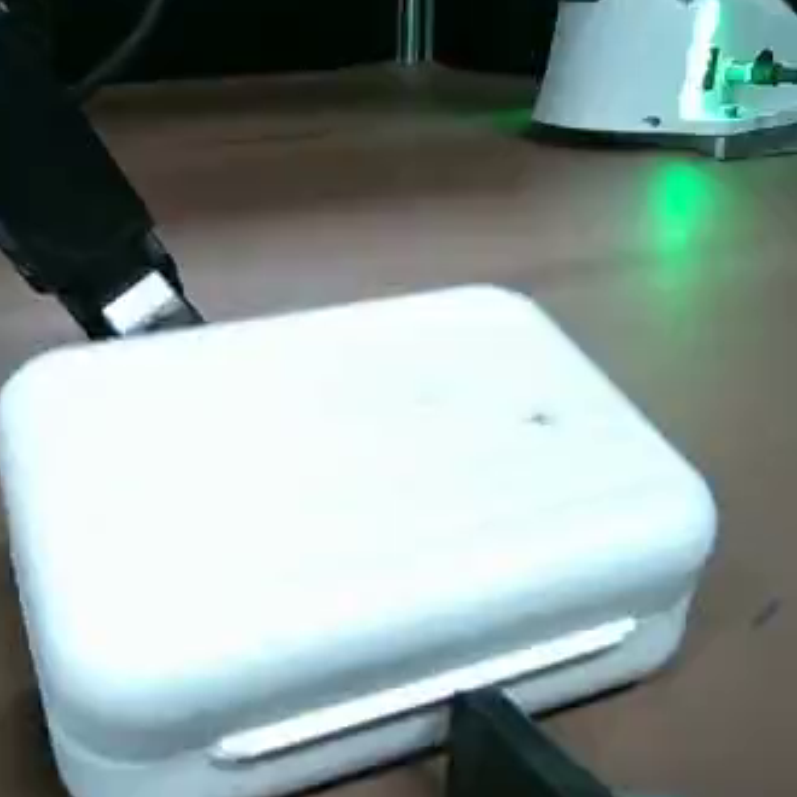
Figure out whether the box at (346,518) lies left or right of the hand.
right
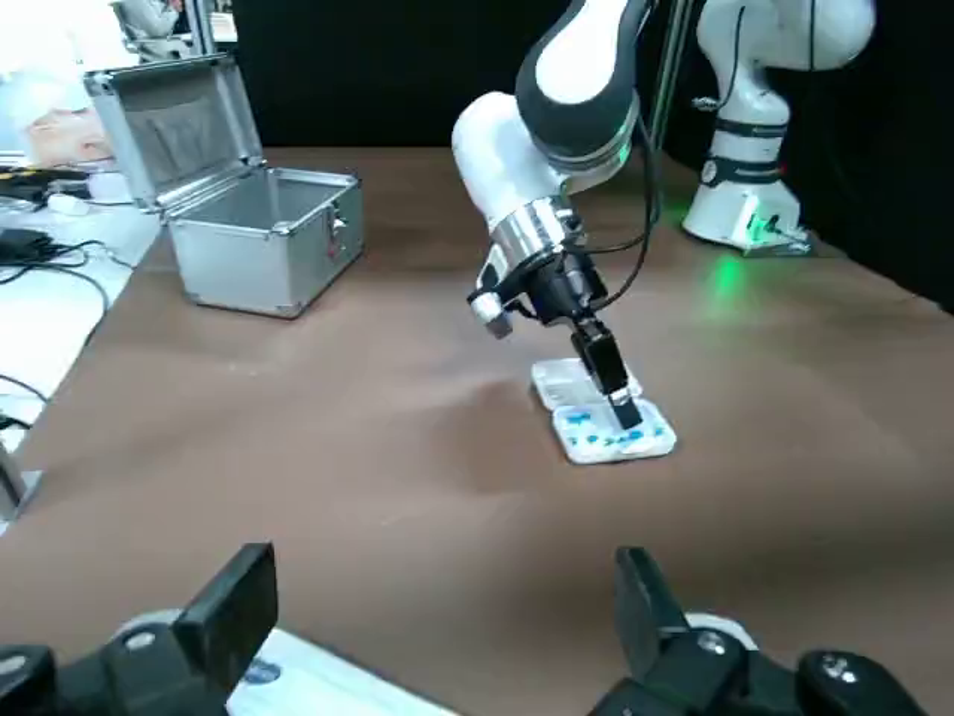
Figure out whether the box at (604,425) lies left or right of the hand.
right
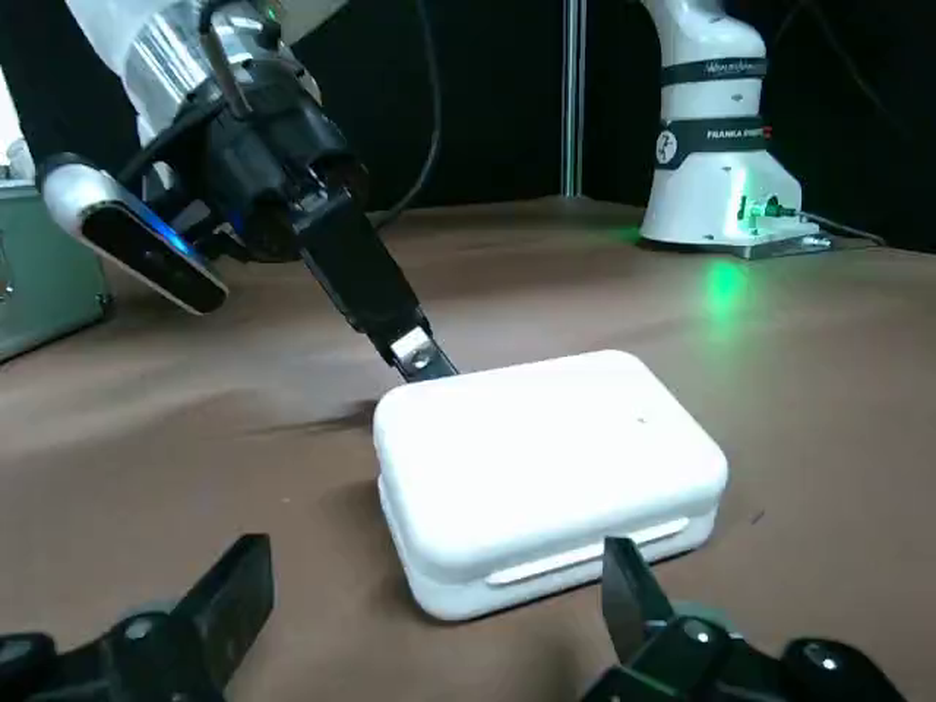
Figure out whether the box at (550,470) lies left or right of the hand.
right
